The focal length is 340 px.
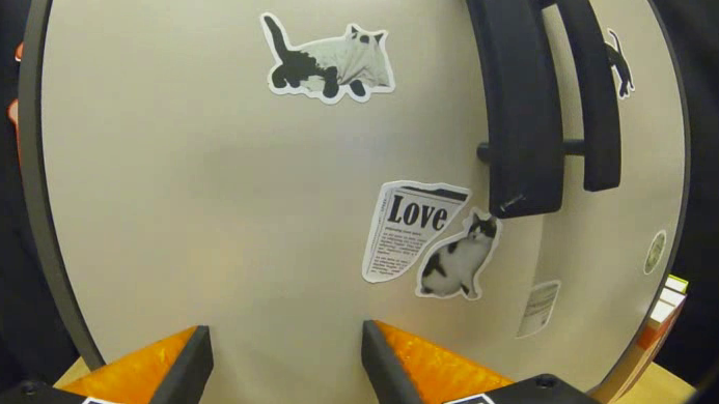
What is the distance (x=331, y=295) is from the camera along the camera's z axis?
0.151 metres

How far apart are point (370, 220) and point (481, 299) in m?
0.084

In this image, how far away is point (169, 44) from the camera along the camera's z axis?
113 mm

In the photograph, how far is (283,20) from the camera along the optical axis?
119 mm

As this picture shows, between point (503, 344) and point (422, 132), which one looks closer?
point (422, 132)

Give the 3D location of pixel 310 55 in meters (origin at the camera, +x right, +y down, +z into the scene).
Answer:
(-0.018, -0.069, 0.124)

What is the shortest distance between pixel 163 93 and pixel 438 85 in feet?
0.399

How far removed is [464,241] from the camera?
155 millimetres

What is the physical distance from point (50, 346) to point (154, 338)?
87.8cm

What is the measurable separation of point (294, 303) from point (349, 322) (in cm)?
3.0

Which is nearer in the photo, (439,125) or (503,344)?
(439,125)

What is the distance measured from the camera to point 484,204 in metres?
0.152

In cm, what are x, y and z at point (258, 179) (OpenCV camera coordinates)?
(-4.2, -1.0, 13.3)

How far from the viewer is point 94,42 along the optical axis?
0.105 m

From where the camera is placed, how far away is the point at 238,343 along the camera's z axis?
15.0 cm

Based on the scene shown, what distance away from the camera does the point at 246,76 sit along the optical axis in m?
0.122

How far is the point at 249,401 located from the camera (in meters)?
0.162

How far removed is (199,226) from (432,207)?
10.4cm

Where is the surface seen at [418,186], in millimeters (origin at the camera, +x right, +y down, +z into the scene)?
(26, -7, 145)

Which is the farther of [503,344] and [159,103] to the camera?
[503,344]

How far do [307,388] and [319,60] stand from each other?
0.642ft
